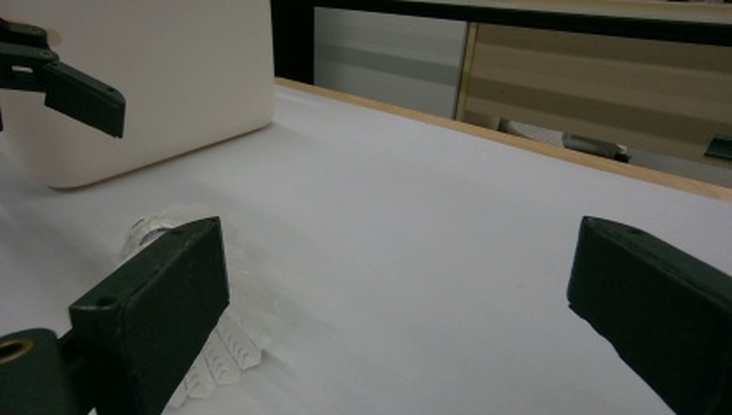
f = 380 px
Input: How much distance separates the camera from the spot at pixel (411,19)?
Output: 144.4 cm
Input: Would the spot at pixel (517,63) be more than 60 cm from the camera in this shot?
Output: yes
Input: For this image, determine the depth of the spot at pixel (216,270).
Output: 8.8 cm
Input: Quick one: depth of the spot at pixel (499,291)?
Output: 22.0 cm
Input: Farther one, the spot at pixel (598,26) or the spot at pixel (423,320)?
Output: the spot at pixel (598,26)
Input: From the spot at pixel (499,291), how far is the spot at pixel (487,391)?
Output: 6.8 cm
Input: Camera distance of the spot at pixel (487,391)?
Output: 16.6 cm
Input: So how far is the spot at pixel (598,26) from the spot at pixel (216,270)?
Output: 109.2 cm
